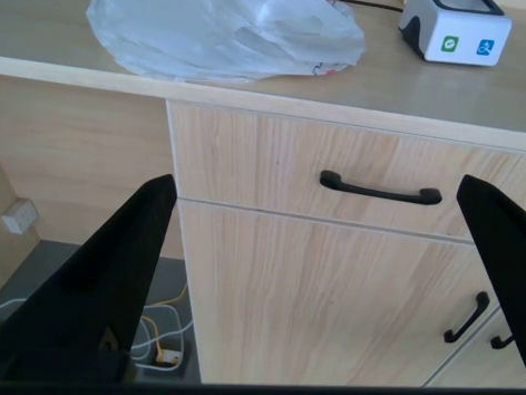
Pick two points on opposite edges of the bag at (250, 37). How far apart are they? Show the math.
Real size: about 26.1 cm
Endpoints: (97, 37), (363, 37)
Size in the image = 363 - 97 = 266 px
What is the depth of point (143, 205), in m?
0.107
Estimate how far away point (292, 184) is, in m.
0.340
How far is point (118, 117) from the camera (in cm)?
100.7
